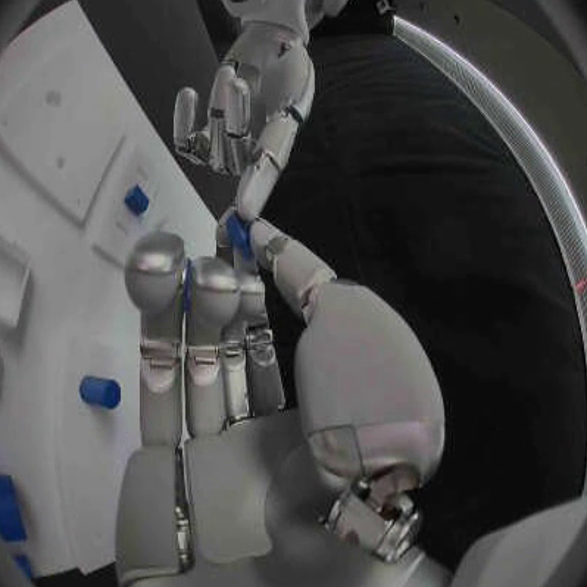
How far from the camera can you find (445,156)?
2.567 feet

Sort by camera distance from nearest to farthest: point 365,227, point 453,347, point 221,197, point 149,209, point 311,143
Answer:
point 149,209, point 221,197, point 453,347, point 365,227, point 311,143

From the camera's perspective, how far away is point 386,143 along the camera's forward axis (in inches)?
33.65

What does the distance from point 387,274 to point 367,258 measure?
0.090 m

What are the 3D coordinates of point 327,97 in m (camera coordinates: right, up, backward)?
(0.225, 1.000, -1.029)

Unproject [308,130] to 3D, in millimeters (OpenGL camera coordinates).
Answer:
(85, 709, -942)

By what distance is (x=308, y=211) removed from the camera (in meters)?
0.806

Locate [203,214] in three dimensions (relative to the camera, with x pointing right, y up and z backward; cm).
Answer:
(-15.5, 11.1, -31.4)

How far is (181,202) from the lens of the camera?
255mm

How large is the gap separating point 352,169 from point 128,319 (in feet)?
3.075

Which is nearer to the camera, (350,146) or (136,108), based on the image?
(136,108)

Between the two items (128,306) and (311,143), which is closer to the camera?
(128,306)

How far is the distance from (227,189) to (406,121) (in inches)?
44.20

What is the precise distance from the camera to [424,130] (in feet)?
2.798

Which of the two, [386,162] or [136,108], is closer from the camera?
[136,108]

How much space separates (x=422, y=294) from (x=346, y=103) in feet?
3.313

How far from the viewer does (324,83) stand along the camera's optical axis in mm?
1092

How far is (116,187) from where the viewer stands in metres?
0.140

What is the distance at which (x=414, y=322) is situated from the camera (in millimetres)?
613

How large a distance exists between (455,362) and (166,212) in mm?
818

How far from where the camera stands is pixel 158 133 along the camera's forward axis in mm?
203

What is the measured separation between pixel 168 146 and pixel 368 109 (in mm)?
1194

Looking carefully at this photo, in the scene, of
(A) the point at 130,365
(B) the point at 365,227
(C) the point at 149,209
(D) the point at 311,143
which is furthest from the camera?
(D) the point at 311,143
